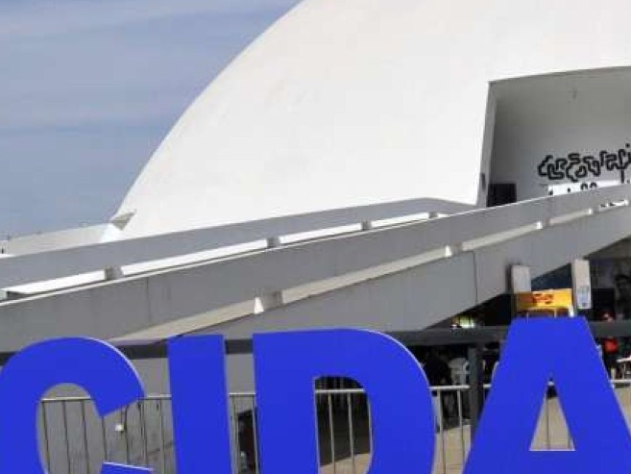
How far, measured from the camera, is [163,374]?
14727 millimetres

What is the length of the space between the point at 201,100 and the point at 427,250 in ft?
69.3

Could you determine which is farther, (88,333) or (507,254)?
(507,254)

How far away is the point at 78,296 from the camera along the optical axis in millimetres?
14533

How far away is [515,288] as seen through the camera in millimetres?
25319

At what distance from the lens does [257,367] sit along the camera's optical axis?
6161 mm

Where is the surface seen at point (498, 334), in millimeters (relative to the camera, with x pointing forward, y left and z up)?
(5979, -790, -418)

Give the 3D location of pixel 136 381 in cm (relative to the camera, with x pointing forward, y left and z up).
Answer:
(647, 82, -66)

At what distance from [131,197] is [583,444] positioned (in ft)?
121

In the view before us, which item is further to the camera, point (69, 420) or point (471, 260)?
point (471, 260)

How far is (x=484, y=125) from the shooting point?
113ft

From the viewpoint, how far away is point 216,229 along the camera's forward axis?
21313 millimetres

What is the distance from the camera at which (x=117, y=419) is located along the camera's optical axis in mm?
14157

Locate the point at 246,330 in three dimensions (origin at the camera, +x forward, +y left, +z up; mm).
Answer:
(17058, 838, -1137)

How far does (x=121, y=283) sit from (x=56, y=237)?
1999 centimetres

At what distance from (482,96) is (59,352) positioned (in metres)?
28.9

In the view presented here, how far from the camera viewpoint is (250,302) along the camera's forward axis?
710 inches

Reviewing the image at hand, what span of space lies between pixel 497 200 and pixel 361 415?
668 inches

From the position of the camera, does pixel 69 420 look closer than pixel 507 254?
Yes

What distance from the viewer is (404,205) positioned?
27422 mm

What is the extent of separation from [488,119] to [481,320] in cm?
774
